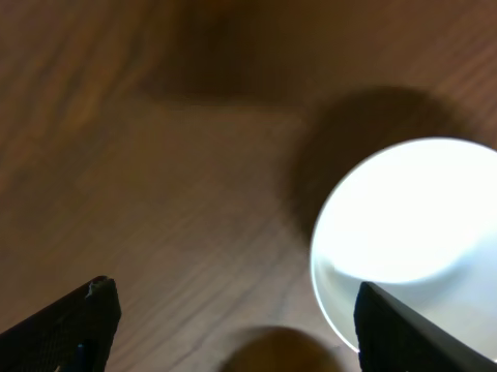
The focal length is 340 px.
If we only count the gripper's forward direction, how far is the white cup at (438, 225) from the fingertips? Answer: About 107 mm along the axis.
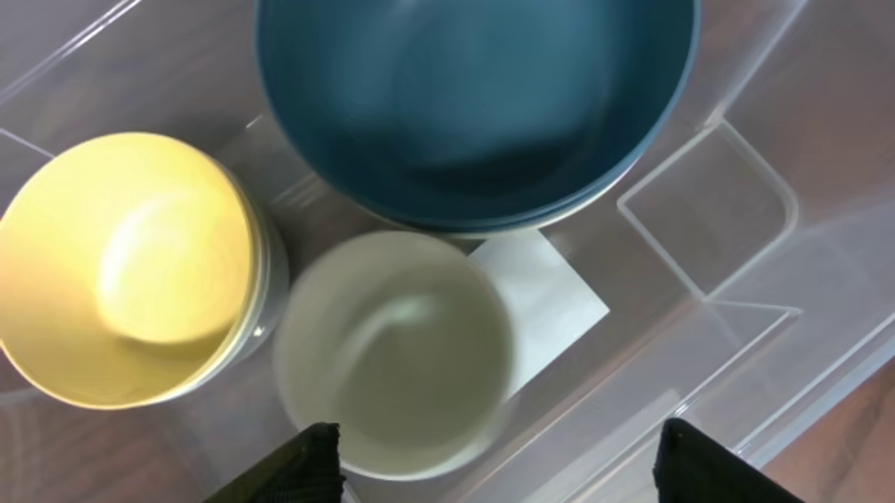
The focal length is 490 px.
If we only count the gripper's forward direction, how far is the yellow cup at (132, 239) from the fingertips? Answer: About 166 mm along the axis.
